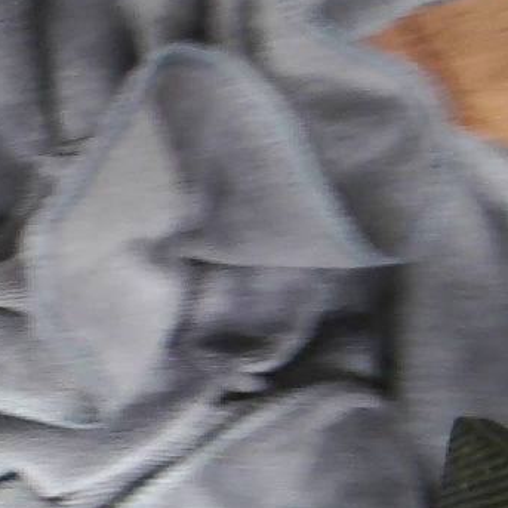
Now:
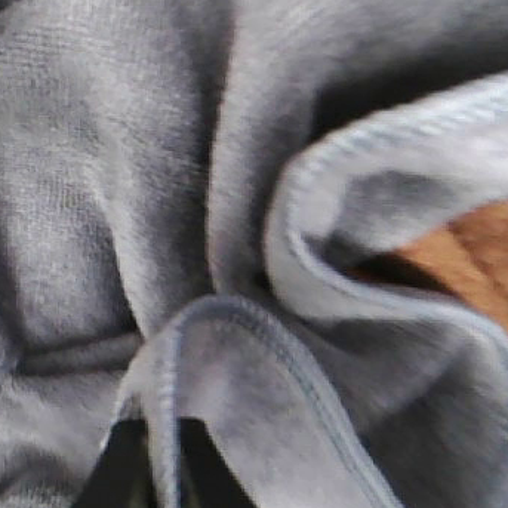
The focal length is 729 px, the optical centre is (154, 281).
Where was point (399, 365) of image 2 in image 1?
[363, 131]
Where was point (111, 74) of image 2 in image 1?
out of view
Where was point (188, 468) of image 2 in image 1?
on the gripper
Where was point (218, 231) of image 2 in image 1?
out of view
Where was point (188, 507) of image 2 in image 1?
on the gripper
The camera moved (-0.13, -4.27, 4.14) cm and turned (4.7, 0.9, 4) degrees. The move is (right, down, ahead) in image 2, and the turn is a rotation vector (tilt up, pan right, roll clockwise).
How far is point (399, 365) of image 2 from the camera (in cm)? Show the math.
Same point in image 1: (363, 131)
Lens distortion: small
Corrected for the turn = (363, 131) rotated by (-4.7, -0.9, -4) degrees = (339, 179)
Disparity in y = 179 − 365 = -186 px
Pixels from centre = 179 − 281 = -102 px
Depth = (focal length × move down − pixels from centre × move ahead) / disparity = (729 × (-4.27) − (-102) × 4.14) / (-186) = (-3112.83 − (-422.28)) / (-186) = -2690.55 / (-186) = 14.5 cm
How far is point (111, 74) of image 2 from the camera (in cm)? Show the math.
Same point in image 1: out of view, so can't triangulate
Depth ≈ 13.5 cm
